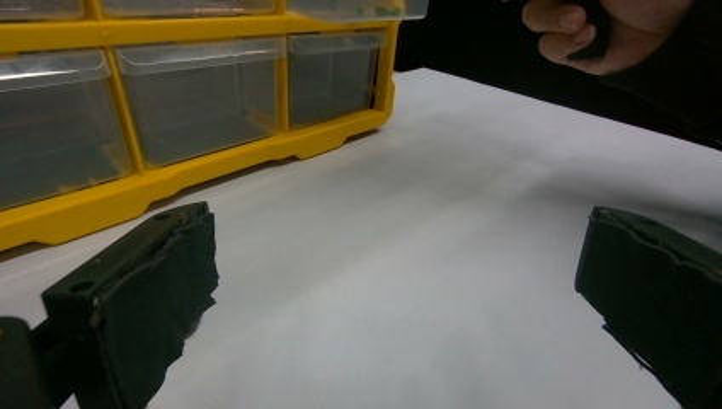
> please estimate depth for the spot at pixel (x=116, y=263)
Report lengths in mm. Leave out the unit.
65
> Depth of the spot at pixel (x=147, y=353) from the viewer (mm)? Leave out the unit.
66
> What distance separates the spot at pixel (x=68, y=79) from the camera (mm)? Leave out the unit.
193
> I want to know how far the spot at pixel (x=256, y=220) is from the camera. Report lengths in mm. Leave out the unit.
260
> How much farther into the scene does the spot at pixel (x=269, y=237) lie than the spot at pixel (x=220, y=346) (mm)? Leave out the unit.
70
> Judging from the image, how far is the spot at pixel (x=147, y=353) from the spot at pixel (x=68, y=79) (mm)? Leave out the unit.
195
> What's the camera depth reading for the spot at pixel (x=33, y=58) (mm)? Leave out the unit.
184
